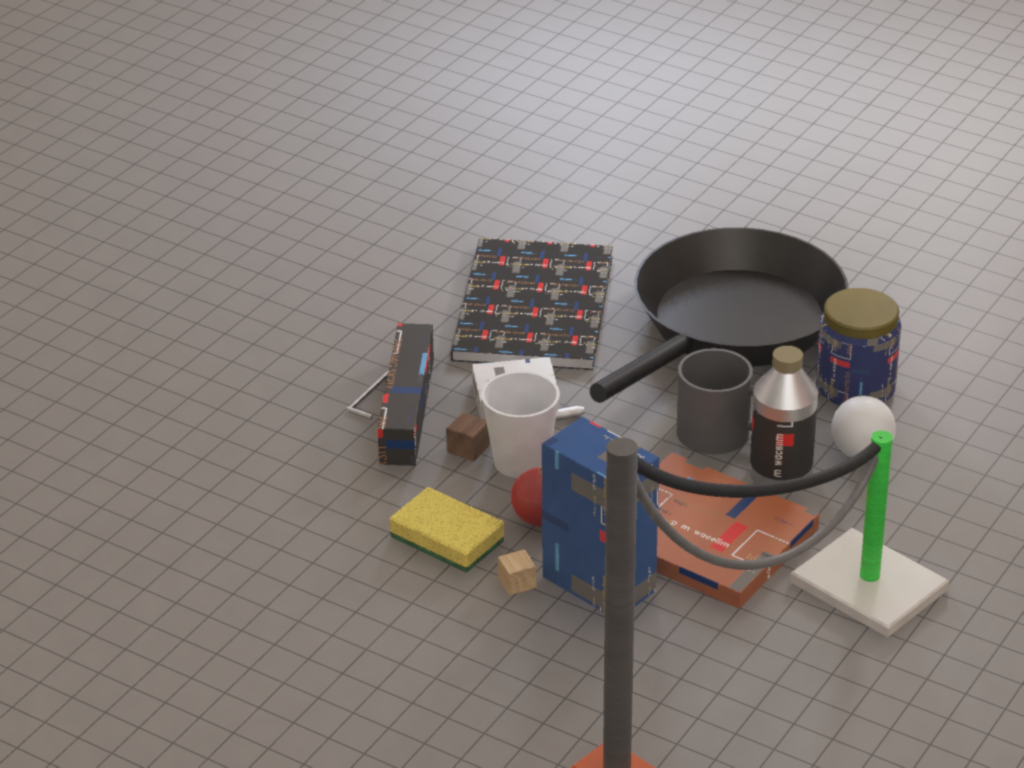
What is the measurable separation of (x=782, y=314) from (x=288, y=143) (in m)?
0.707

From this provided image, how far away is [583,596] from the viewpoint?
8.495 feet

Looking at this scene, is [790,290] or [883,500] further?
[790,290]

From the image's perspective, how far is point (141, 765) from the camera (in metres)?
2.414

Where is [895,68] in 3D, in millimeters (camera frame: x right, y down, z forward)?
(500, -412, 3450)

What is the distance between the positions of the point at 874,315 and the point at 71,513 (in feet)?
2.838

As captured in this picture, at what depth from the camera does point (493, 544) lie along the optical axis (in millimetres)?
2653

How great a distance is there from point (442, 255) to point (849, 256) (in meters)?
0.476

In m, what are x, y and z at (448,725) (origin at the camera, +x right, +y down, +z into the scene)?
(-0.059, 0.317, 2.452)

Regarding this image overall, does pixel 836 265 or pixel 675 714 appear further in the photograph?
pixel 836 265

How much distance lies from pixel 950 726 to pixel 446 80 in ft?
4.321

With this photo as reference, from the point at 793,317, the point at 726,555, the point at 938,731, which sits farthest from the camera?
the point at 793,317

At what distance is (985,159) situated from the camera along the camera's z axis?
3261mm

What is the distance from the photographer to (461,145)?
10.838ft

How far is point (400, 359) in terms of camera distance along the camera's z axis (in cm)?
284.6

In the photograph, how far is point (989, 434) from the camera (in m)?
2.805

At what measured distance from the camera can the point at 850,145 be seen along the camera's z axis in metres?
3.292

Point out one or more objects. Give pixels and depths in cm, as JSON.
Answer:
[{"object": "cup", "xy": [519, 419], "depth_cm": 269.4}, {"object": "box", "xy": [406, 395], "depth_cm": 279.2}]
